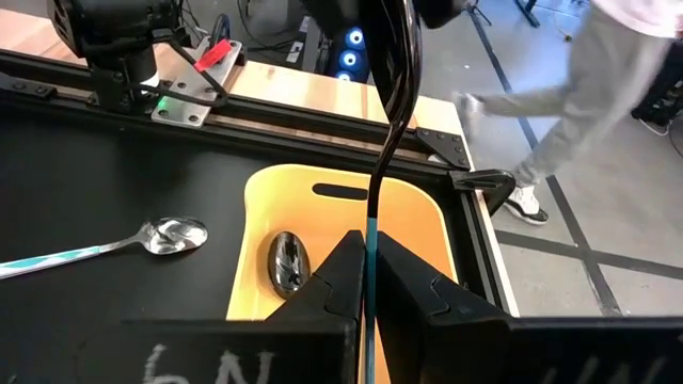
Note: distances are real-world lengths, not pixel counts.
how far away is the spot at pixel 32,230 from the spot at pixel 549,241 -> Around 174.9 centimetres.
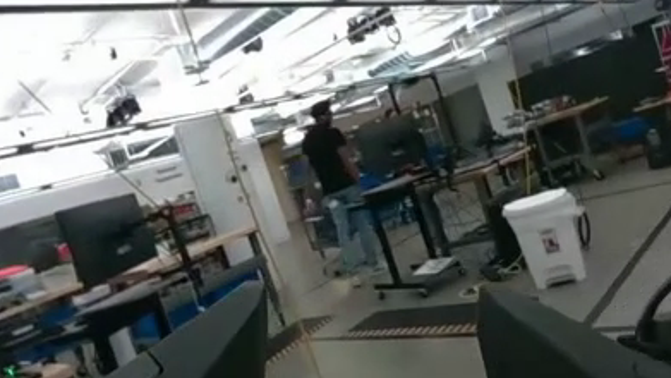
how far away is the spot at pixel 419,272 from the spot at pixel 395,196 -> Around 68.4 centimetres.
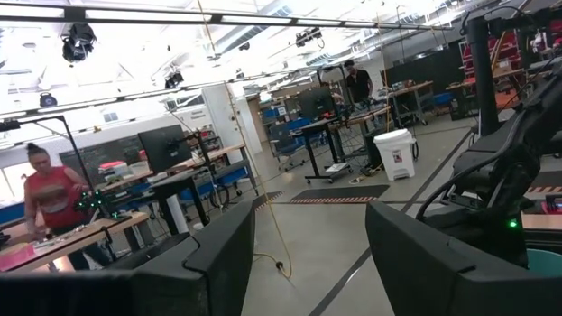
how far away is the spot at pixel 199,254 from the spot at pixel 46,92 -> Around 540.9 centimetres.
